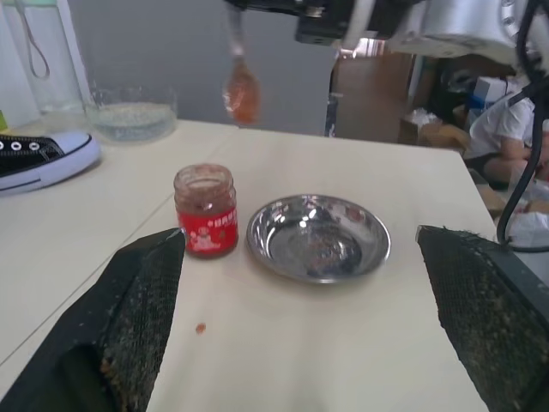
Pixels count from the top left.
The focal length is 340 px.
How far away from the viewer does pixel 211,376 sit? About 9.3 inches.
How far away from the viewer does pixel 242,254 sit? About 13.6 inches.
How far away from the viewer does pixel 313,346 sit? About 10.2 inches.
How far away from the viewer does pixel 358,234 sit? About 14.2 inches.
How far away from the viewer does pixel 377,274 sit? About 12.8 inches.
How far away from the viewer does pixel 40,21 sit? About 20.1 inches.
